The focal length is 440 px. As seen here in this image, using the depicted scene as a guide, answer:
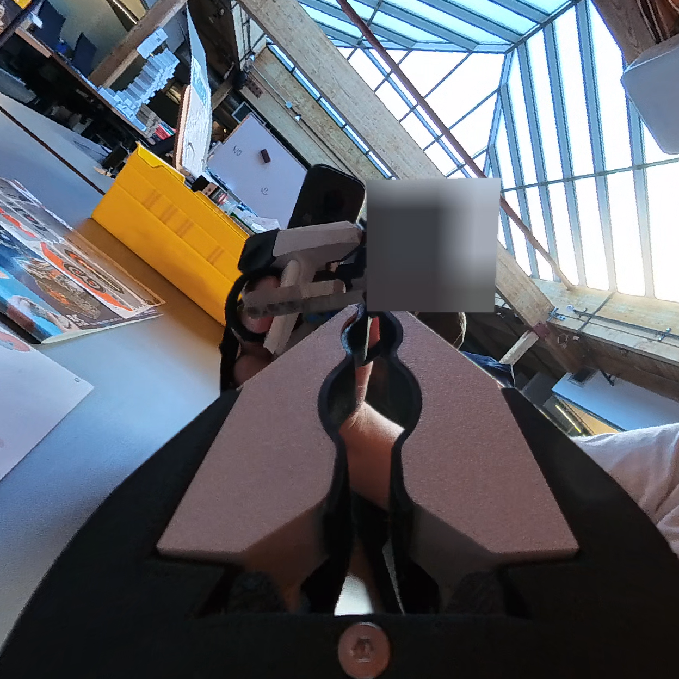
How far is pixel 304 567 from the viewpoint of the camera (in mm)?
73

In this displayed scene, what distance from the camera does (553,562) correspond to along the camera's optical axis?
60 mm

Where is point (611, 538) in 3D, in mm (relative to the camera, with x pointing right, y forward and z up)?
(41, 62, -30)

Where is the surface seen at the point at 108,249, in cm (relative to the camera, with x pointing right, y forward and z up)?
(-24.0, 49.4, 9.4)

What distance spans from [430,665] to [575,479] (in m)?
0.040

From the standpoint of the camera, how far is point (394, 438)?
38.1 centimetres

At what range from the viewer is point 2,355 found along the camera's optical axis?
220 millimetres

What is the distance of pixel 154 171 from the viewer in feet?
1.743

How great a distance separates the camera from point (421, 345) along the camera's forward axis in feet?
0.356

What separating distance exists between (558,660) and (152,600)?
51 millimetres

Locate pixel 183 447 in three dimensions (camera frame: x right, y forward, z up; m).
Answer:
(-0.028, 0.085, -0.020)

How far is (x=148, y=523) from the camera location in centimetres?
7.1

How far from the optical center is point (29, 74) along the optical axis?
160.42 inches

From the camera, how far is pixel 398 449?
0.264ft
